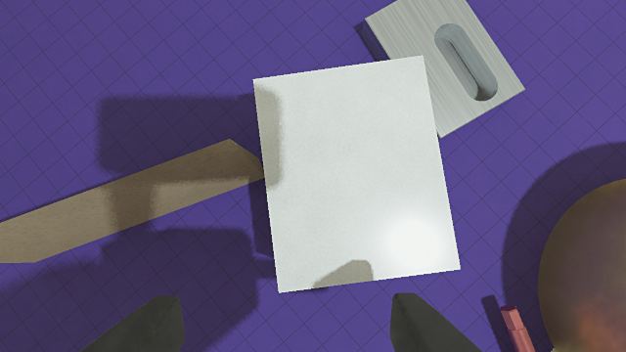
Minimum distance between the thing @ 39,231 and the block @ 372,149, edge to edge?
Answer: 0.01 meters
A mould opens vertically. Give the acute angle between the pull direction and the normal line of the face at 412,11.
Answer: 0 deg
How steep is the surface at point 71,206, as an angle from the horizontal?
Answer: 78 deg
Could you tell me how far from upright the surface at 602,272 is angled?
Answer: 1 deg
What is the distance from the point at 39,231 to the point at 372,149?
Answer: 0.16 meters
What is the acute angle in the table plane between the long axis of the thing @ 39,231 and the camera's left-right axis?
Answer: 20 deg
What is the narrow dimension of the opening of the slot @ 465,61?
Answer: 0.02 meters
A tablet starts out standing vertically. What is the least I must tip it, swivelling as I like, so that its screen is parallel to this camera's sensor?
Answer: 85 deg
